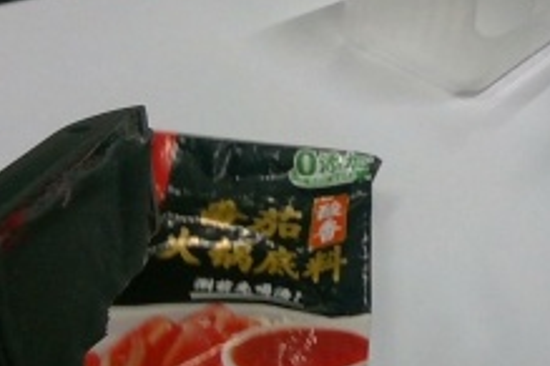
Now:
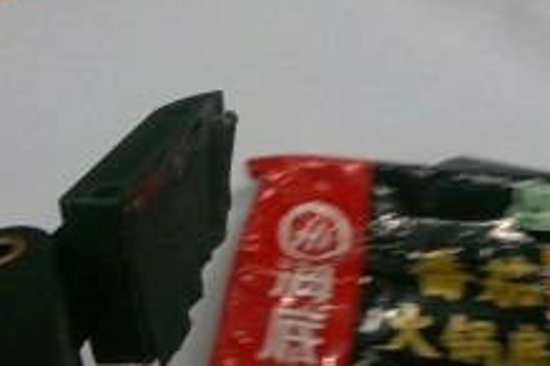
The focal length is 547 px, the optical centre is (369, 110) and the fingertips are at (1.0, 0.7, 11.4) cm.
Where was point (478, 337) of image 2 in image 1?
[238, 252]
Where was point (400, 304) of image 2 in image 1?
[178, 230]
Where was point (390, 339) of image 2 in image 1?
[165, 251]
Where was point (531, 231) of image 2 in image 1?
[301, 188]
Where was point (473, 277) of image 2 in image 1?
[246, 216]
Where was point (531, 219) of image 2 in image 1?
[303, 179]
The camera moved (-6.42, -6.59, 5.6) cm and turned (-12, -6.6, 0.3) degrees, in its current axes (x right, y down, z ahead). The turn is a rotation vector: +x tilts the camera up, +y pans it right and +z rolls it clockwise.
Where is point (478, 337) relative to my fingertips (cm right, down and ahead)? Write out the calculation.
Match in image 1: (238, 252)
Lens distortion: small
With the camera's turn undone = (238, 252) rotated by (12, 6.6, -0.3) degrees = (307, 133)
Disparity in y = 133 - 337 = -204 px
Pixels from centre = 133 - 110 = 23 px
Depth = (focal length * move down - pixels from centre * move ahead) / disparity = (547 * (-6.59) - 23 * 5.6) / (-204) = (-3604.73 - 128.8) / (-204) = -3733.53 / (-204) = 18.3 cm
Right of the camera = (x - centre x) * depth / focal length = (478 - 369) * 18.3 / 547 = 3.6 cm
Down from the camera = (y - centre y) * depth / focal length = (337 - 110) * 18.3 / 547 = 7.6 cm
From the fingertips = (right, down, depth) - fingertips = (3.6, 7.6, 18.3) - (1.0, 0.7, 11.4) = (2.6, 6.9, 6.9) cm
Would closing now pinch that exact spot? no
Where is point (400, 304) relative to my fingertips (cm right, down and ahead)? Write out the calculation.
Match in image 1: (178, 230)
Lens distortion: small
With the camera's turn undone = (178, 230) rotated by (12, 6.6, -0.3) degrees = (250, 112)
Disparity in y = 112 - 304 = -192 px
Pixels from centre = 112 - 110 = 2 px
Depth = (focal length * move down - pixels from centre * move ahead) / disparity = (547 * (-6.59) - 2 * 5.6) / (-192) = (-3604.73 - 11.2) / (-192) = -3615.93 / (-192) = 18.8 cm
Right of the camera = (x - centre x) * depth / focal length = (400 - 369) * 18.8 / 547 = 1.1 cm
Down from the camera = (y - centre y) * depth / focal length = (304 - 110) * 18.8 / 547 = 6.7 cm
From the fingertips = (right, down, depth) - fingertips = (1.1, 6.7, 18.8) - (1.0, 0.7, 11.4) = (0.1, 6.0, 7.4) cm
Would closing now pinch that exact spot? no
